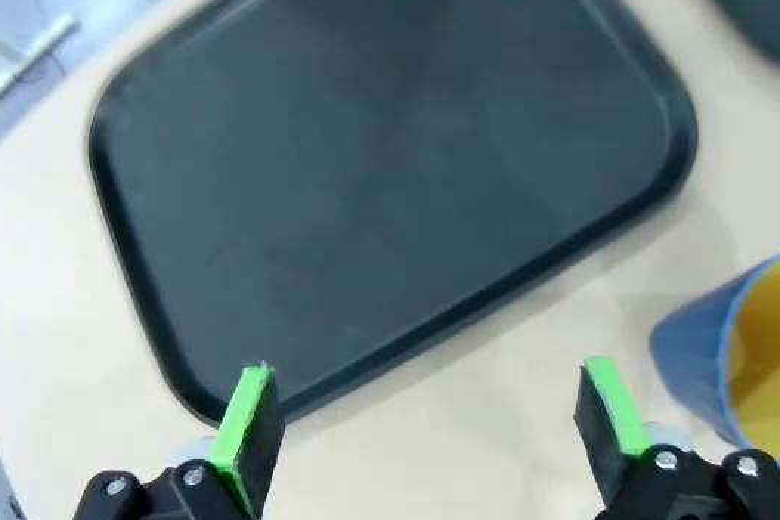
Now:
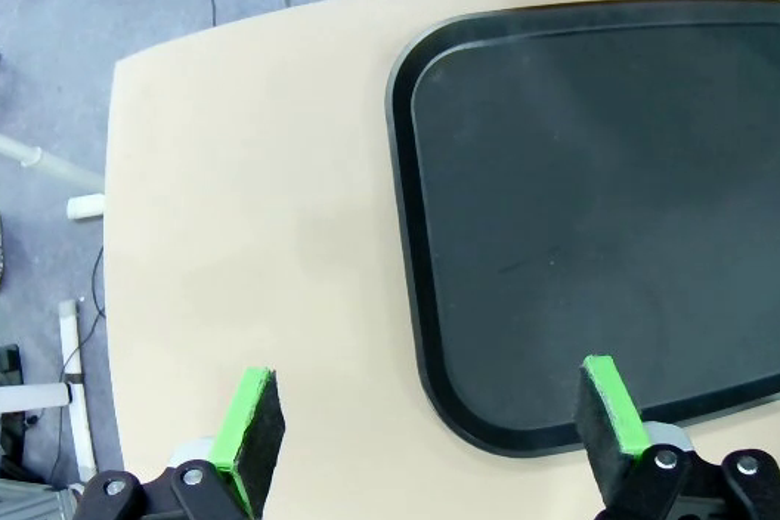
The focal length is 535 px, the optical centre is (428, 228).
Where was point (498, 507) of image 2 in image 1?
[286, 487]
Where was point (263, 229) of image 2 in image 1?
[47, 302]
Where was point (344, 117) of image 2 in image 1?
[74, 187]
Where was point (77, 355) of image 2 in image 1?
hidden
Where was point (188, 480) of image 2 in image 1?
on the gripper
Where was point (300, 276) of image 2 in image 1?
[78, 330]
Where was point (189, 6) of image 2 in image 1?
hidden
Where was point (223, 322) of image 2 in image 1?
[46, 389]
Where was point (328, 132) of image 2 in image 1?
[67, 204]
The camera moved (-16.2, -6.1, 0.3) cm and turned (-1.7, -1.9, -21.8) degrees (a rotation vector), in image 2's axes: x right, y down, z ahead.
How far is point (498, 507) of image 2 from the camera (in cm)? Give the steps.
Match in image 1: (286, 487)
Lens distortion: too large to triangulate
Depth ≈ 28.1 cm
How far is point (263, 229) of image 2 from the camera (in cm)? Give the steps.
Match in image 1: (47, 302)
Lens distortion: too large to triangulate
Depth ≈ 32.2 cm
